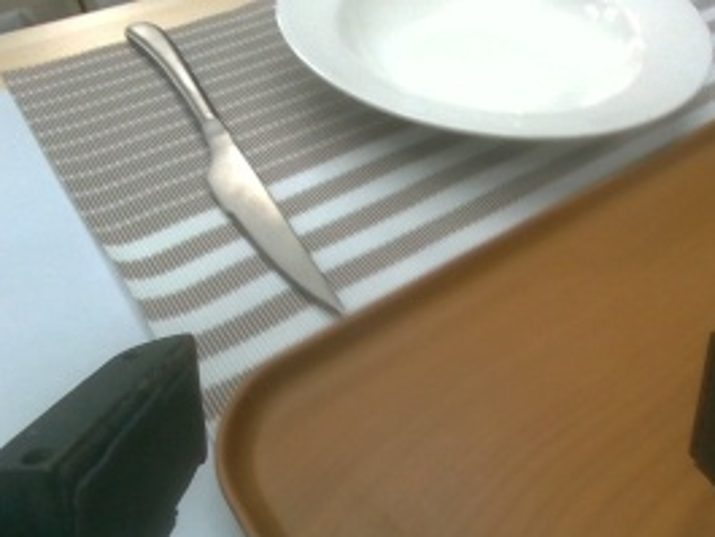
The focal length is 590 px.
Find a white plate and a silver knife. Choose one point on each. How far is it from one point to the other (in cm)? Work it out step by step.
White plate: pixel (508, 68), depth ≈ 30.4 cm
Silver knife: pixel (241, 195), depth ≈ 24.6 cm
Gap across the image ≈ 14.7 cm
Depth gap = 30.4 - 24.6 = 5.8 cm
Straight-line distance = sqrt(gap across the image^2 + depth gap^2) = sqrt(14.7^2 + 5.8^2) = 15.8 cm
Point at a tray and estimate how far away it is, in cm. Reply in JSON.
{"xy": [473, 497], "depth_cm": 17.2}
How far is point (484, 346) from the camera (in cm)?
20.4
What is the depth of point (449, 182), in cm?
25.9
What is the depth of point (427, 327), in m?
0.21
